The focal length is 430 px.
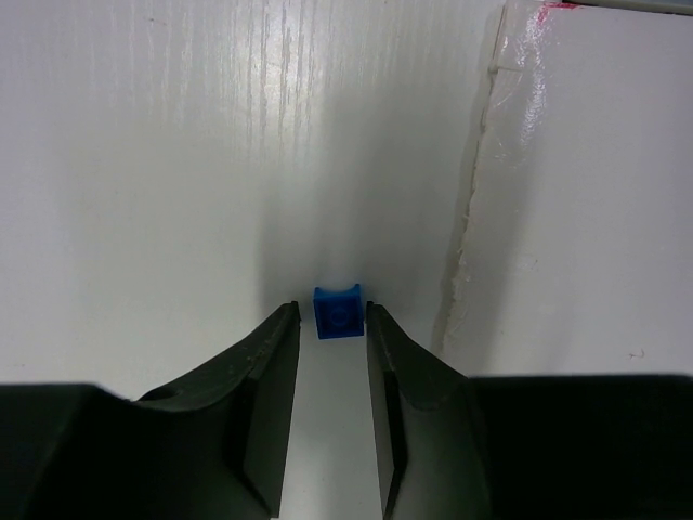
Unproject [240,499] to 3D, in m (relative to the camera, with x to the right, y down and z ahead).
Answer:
(-0.019, 0.041, 0.072)

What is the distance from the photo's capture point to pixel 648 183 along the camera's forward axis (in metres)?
0.13

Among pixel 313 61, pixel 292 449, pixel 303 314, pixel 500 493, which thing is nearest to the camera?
pixel 500 493

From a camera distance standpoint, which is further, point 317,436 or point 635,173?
point 317,436

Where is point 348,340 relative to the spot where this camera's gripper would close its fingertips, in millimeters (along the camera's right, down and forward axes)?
(6, 11, 5)

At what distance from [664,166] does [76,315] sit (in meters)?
0.20

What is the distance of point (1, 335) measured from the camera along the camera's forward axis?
0.15 meters

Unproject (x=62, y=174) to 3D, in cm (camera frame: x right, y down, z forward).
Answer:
(-9.2, -2.7, 13.4)

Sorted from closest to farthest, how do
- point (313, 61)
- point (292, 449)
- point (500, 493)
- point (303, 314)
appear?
1. point (500, 493)
2. point (313, 61)
3. point (303, 314)
4. point (292, 449)

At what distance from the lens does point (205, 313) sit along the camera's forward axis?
5.93 inches

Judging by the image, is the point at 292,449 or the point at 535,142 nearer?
the point at 535,142

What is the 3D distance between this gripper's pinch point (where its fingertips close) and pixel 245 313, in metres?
0.03

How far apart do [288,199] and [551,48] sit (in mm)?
88

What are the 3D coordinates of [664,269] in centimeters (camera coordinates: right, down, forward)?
(10.4, 0.3, 14.0)

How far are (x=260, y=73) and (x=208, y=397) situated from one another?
0.311 feet

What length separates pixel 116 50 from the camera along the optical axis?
0.399 ft

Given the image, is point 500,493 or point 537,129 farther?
point 537,129

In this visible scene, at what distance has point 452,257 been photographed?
14.3 centimetres

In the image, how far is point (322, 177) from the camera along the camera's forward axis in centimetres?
13.4

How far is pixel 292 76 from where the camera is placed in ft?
0.41

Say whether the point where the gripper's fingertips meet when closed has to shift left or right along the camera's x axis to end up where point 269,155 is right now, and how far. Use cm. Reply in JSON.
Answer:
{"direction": "left", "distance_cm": 1.9}

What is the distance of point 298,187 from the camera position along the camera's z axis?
13.6 centimetres

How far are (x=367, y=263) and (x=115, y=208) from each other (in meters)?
0.09

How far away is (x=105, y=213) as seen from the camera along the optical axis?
13.8 cm

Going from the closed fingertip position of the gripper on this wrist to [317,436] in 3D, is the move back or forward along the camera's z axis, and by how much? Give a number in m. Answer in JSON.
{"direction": "forward", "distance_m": 0.020}

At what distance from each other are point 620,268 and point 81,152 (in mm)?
178

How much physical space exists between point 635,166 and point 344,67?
0.09 m
